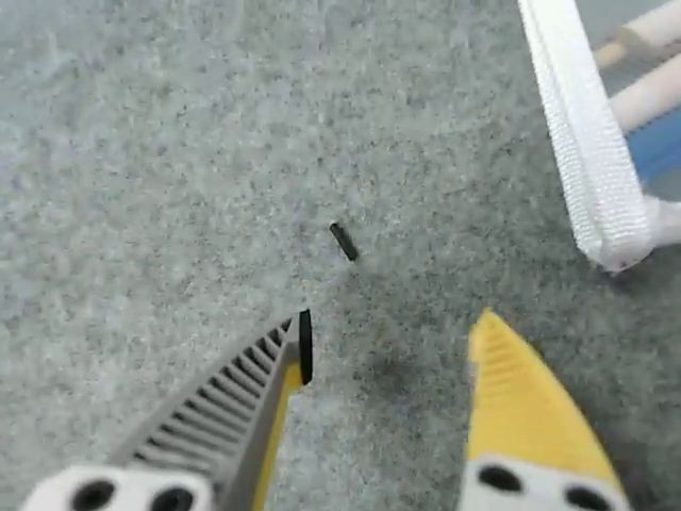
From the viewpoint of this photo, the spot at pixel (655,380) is 5.2 in away.
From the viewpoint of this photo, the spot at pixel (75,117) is 6.6 in away.
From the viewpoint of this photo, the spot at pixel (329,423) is 5.7 in away.
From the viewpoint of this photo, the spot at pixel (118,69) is 6.6 in away.
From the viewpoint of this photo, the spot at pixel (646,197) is 4.5 in away.
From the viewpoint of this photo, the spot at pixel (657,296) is 5.3 in away.
